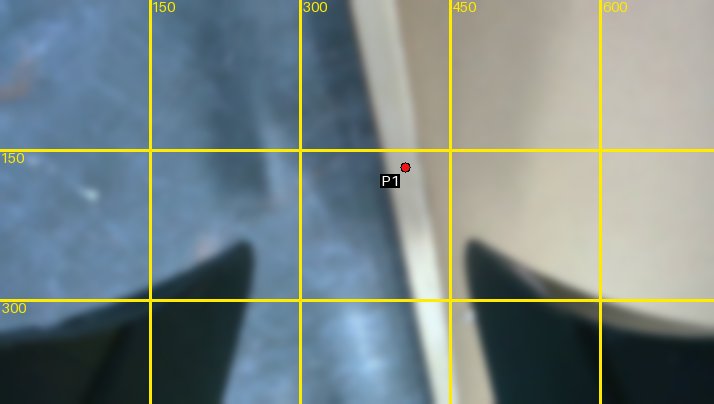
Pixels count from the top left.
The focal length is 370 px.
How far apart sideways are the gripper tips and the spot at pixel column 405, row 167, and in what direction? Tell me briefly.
It comes to 2.1 cm right.
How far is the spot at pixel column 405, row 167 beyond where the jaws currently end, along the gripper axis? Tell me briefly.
3.1 cm.
